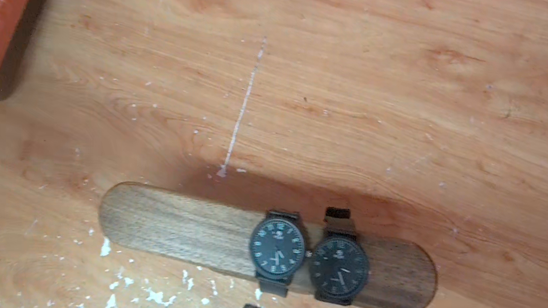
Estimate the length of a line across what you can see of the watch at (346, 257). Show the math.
Actual size ≈ 3.7 cm
Edge pixels: (313, 251), (368, 261)
Apparent size = sqrt((368 - 313)^2 + (261 - 251)^2) = 56 px
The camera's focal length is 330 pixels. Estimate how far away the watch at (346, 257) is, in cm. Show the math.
Distance from the camera = focal length * actual size / apparent size = 330 * 3.7 / 56 = 21.8 cm
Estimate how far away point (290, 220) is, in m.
0.24
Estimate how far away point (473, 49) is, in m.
0.37
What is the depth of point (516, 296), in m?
0.29
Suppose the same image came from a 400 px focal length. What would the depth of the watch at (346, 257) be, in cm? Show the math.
Distance from the camera = focal length * actual size / apparent size = 400 * 3.7 / 56 = 26.4 cm
